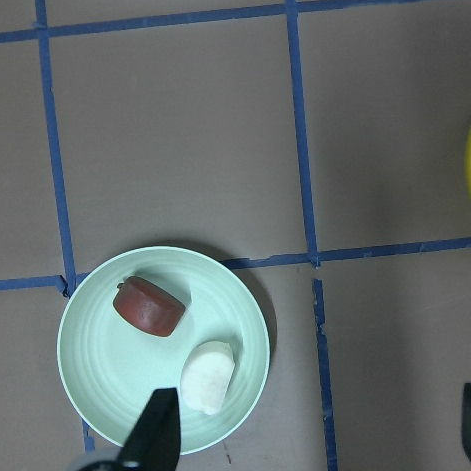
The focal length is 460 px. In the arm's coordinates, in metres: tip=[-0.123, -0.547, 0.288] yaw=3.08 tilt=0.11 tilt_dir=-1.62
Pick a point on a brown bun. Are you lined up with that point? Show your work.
Brown bun: pixel (147, 306)
Going straight down, the gripper lands at: (297, 291)
Gap right in the image ≈ -0.136 m
Gap up in the image ≈ -0.006 m
Image right, in the arm's axes = (cos(yaw), sin(yaw)) = (cos(3.08), sin(3.08)) = (-0.998, 0.062)
Image up, in the arm's axes = (-sin(yaw), cos(yaw)) = (-0.062, -0.998)
Move = gap right · image right + gap up · image up = -0.136 · (-0.998, 0.062) + (-0.006) · (-0.062, -0.998) = (0.136, -0.002) m
Goal = tip + move = (-0.123, -0.547) + (0.136, -0.002) = (0.013, -0.549) m
Distance to move = √(0.136² + (-0.002)²) = 0.136 m
Lined up (within 0.02 m)? 0.136 ≥ 0.02, so no
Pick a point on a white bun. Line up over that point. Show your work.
White bun: pixel (207, 375)
Going straight down, the gripper lands at: (297, 291)
Gap right in the image ≈ -0.085 m
Gap up in the image ≈ -0.070 m
Image right, in the arm's axes = (cos(yaw), sin(yaw)) = (cos(3.08), sin(3.08)) = (-0.998, 0.062)
Image up, in the arm's axes = (-sin(yaw), cos(yaw)) = (-0.062, -0.998)
Move = gap right · image right + gap up · image up = -0.085 · (-0.998, 0.062) + (-0.070) · (-0.062, -0.998) = (0.089, 0.065) m
Goal = tip + move = (-0.123, -0.547) + (0.089, 0.065) = (-0.034, -0.482) m
Distance to move = √(0.089² + 0.065²) = 0.110 m
Lined up before the move (within 0.02 m)? 0.110 ≥ 0.02, so no
